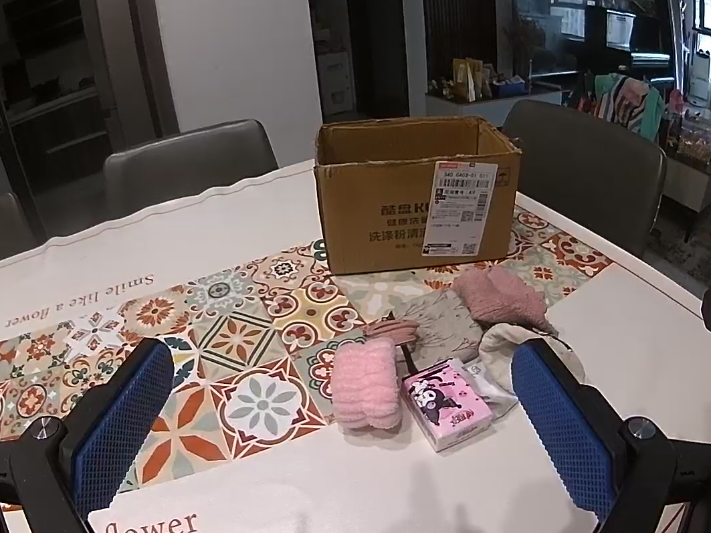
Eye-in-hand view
Operator: Which should you avoid if you want the smaller object, the cardboard box at (378, 172) or the pink tissue pack?
Robot: The cardboard box
Operator: If the robot must push one through a tight opening, which is the riskier choice, the cardboard box at (378, 172) or the fluffy pink roll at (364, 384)?
Robot: The cardboard box
